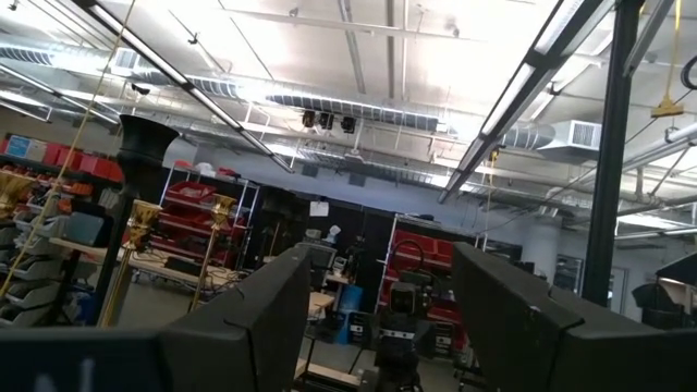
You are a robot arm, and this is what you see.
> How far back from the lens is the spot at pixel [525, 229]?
4.93 metres
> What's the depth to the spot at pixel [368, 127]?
4.71 metres
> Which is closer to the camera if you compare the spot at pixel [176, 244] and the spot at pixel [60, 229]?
the spot at pixel [60, 229]
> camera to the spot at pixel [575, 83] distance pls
3.00 metres
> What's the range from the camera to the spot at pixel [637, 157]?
3.29 metres
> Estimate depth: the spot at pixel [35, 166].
2.48 metres
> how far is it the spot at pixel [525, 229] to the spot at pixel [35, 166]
5.33 metres
